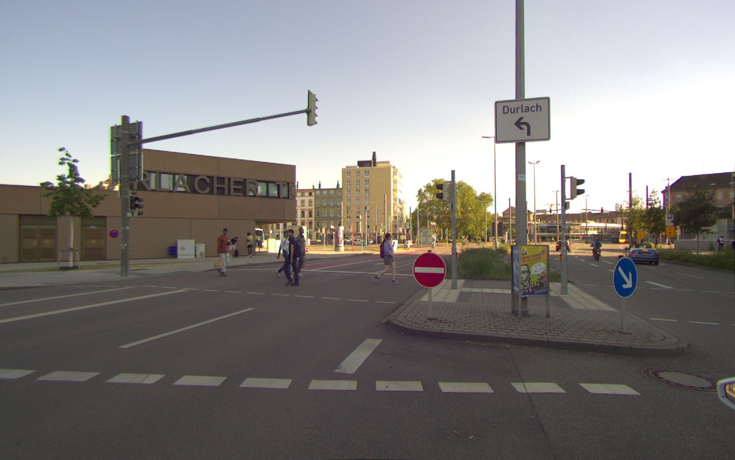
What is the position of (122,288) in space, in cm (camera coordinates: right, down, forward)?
(-668, 144, 1017)

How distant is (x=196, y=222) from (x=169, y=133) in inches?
601

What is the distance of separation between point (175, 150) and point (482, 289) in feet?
83.3

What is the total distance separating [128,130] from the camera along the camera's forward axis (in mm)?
15324

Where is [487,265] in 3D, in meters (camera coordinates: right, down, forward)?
(4.70, 1.25, 15.06)

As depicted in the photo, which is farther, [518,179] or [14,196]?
[14,196]

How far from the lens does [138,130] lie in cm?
1541

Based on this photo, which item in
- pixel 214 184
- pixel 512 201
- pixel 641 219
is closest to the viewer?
pixel 512 201

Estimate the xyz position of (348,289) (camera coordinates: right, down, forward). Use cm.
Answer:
(-61, 154, 1063)

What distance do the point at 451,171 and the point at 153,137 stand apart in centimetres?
1148

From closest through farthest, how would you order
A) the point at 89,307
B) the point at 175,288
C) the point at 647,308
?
1. the point at 89,307
2. the point at 647,308
3. the point at 175,288

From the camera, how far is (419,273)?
6580 mm

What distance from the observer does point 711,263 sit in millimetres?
22087

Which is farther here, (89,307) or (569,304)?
(569,304)

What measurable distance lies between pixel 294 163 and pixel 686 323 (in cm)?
2989

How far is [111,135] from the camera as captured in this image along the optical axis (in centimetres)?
1571

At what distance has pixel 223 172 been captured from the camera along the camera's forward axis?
29.6 meters

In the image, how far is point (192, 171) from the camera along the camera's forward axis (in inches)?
1117

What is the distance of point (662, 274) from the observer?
1636 cm

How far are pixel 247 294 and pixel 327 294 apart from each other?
2.00m

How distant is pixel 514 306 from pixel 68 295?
33.3 feet

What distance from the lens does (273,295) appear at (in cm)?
938

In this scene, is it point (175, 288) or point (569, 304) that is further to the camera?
point (175, 288)
